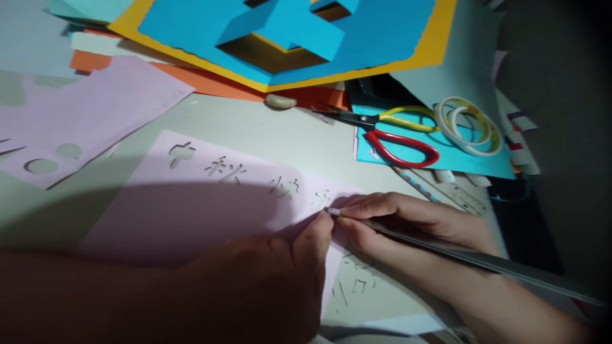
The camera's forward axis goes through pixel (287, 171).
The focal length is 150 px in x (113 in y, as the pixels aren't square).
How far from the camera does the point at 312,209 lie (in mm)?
151

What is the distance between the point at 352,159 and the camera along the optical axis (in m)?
0.173

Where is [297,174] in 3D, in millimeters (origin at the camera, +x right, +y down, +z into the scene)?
(10, 4, 154)

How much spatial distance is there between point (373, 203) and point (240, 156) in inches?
5.04

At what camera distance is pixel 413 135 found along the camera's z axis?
0.184 metres

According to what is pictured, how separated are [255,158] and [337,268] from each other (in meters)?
0.160

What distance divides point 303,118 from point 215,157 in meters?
0.113

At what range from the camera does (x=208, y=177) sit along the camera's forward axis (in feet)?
0.452

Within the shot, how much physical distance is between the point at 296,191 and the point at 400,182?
5.12 inches

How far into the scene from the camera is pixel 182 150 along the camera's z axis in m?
0.141

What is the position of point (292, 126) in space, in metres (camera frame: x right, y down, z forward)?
(0.006, -0.068, 0.168)

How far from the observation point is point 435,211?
0.098 metres

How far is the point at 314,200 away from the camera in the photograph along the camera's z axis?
154 millimetres

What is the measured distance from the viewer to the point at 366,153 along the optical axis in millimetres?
175

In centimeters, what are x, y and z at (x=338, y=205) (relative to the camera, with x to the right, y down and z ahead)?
(5.3, 4.7, 15.6)

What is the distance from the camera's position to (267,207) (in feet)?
0.469

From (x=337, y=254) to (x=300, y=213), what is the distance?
0.209ft
